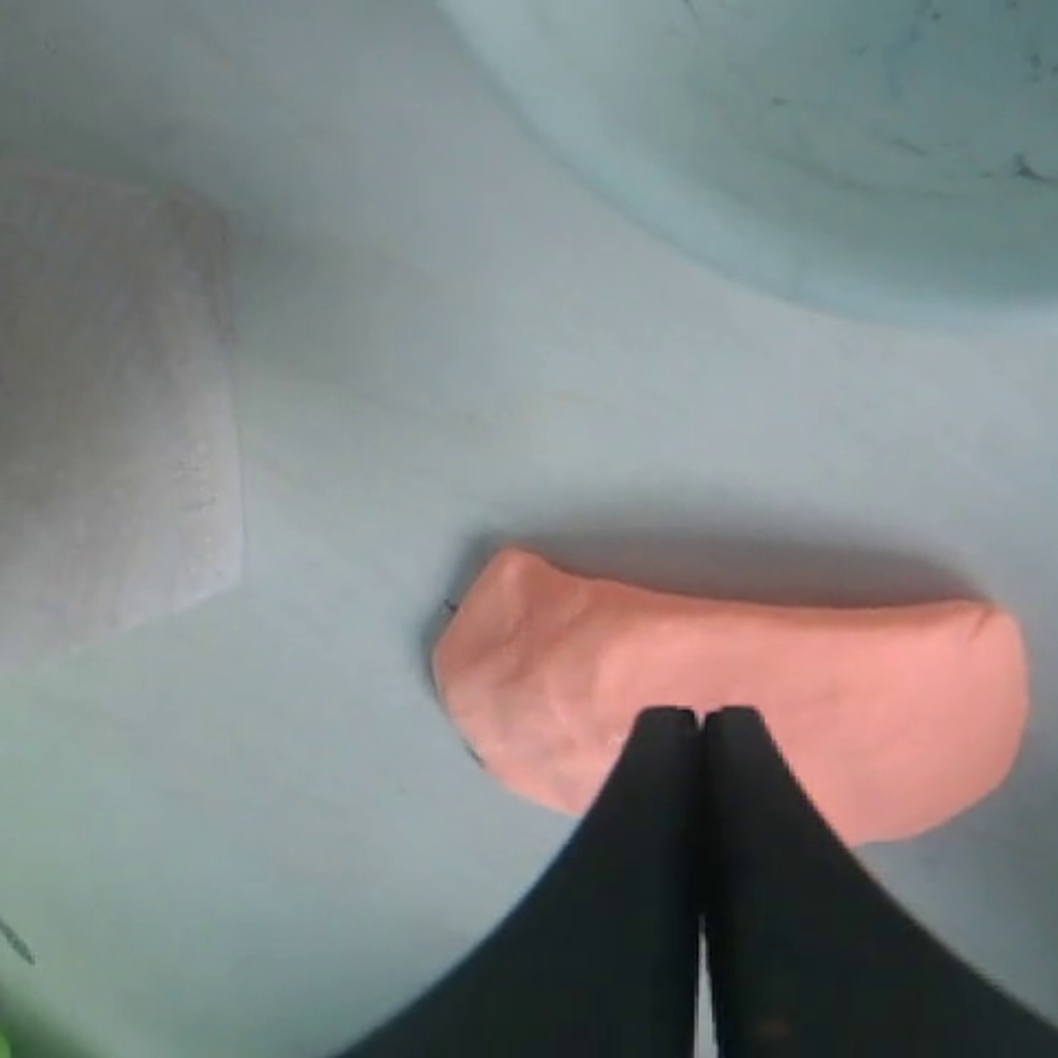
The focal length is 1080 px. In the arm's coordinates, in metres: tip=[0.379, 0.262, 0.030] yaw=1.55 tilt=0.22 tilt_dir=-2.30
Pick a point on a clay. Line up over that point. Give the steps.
Clay: pixel (869, 671)
Going straight down, the gripper lands at: (743, 661)
Gap right in the image ~ 0.018 m
Gap up in the image ~ 0.000 m
Image right, in the arm's axes = (cos(yaw), sin(yaw)) = (cos(1.55), sin(1.55)) = (0.021, 1.000)
Image up, in the arm's axes = (-sin(yaw), cos(yaw)) = (-1.000, 0.021)
Move = gap right * image right + gap up * image up = 0.018 * (0.021, 1.000) + 0.000 * (-1.000, 0.021) = (0.000, 0.018) m
Goal = tip + move = (0.379, 0.262) + (0.000, 0.018) = (0.379, 0.280) m
Distance to move = sqrt(0.000**2 + 0.018**2) = 0.018 m
Lined up before moving (within 0.02 m)? 0.018 < 0.02, so yes
